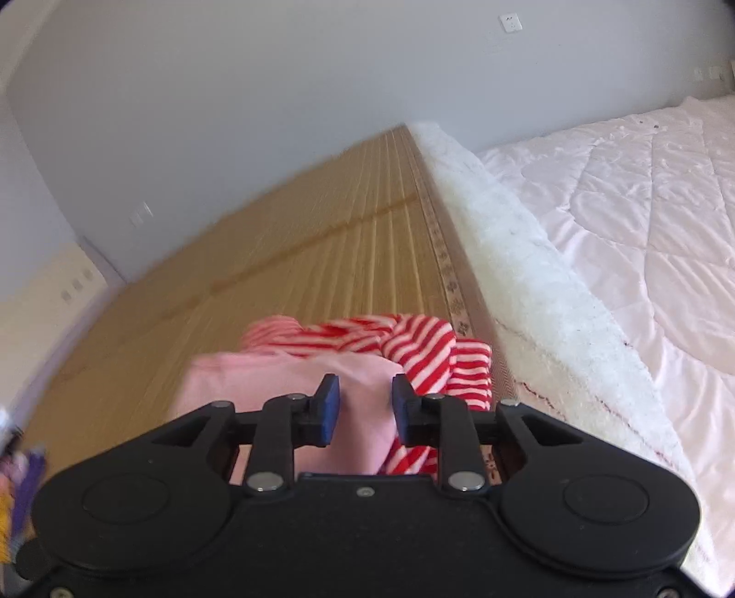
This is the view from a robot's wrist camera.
depth at the spot at (497,318) - 26.7 cm
the spot at (173,357) range from camera - 50.8 cm
point-to-point distance the spot at (479,402)–the spot at (497,318) - 10.2 cm
depth reading for the spot at (479,402) - 18.7 cm
line length the spot at (569,451) to the spot at (477,512) - 2.8 cm
the spot at (644,316) camera distance - 45.8 cm
the spot at (569,451) depth value - 6.0 cm
